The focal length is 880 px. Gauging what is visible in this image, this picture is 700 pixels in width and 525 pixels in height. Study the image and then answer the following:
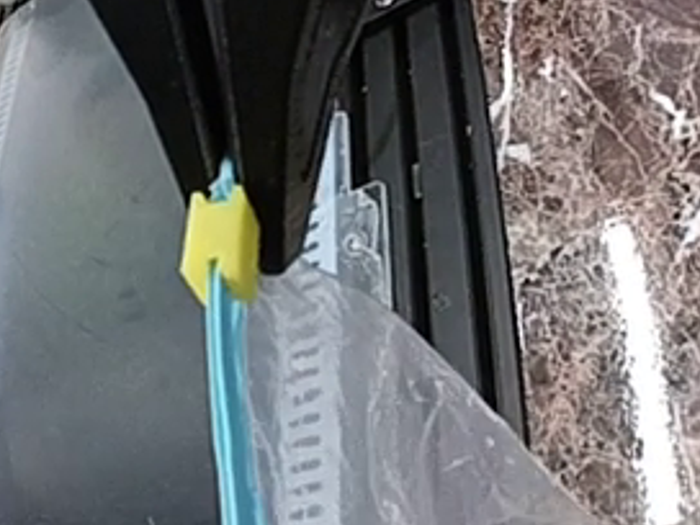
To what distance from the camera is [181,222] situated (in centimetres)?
51.5

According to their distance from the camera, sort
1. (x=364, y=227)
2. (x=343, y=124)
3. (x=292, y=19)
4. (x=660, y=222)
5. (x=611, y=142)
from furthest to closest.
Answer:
(x=343, y=124) → (x=364, y=227) → (x=611, y=142) → (x=660, y=222) → (x=292, y=19)

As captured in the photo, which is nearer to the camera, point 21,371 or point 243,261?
point 243,261

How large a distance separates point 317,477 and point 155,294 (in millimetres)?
179

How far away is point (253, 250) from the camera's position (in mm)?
127

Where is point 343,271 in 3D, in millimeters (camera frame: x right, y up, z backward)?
(-3, -4, -415)

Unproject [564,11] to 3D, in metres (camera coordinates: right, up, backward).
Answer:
(0.100, 0.113, -0.386)

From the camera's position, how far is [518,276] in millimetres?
356

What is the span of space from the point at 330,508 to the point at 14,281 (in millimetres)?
368

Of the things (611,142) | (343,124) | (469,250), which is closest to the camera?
(611,142)

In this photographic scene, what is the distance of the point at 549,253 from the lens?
350 mm

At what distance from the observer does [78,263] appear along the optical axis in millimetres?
575

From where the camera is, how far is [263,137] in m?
0.121

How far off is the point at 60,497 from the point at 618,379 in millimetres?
343

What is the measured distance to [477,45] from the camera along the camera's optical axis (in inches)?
16.27

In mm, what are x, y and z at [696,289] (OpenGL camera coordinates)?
(125, -12, -304)

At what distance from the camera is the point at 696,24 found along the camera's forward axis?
1.106 feet

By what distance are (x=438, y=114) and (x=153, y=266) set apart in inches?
8.04

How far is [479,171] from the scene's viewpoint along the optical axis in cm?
38.7

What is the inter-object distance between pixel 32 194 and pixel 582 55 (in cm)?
45.4

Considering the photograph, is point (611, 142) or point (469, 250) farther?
point (469, 250)

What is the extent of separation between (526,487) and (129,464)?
240 millimetres
